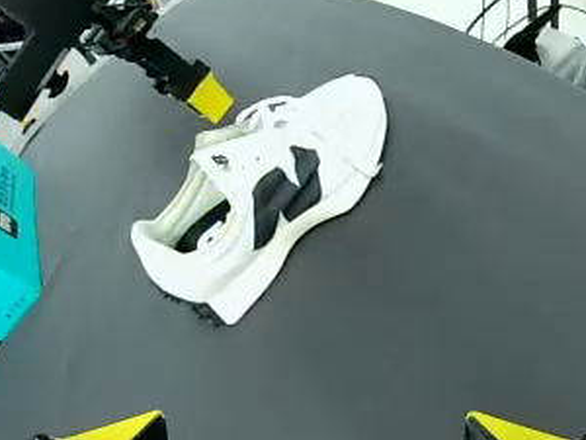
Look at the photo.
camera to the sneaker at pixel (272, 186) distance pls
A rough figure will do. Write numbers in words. Thirty-four centimetres
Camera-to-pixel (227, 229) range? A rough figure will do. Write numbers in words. Thirty-three centimetres
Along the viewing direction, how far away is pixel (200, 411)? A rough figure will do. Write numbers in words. Thirty-four centimetres
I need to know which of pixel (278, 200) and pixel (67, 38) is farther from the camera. Pixel (278, 200)
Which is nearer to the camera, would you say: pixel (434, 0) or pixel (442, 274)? Pixel (442, 274)
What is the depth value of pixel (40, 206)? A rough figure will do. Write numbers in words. Sixty-nine centimetres
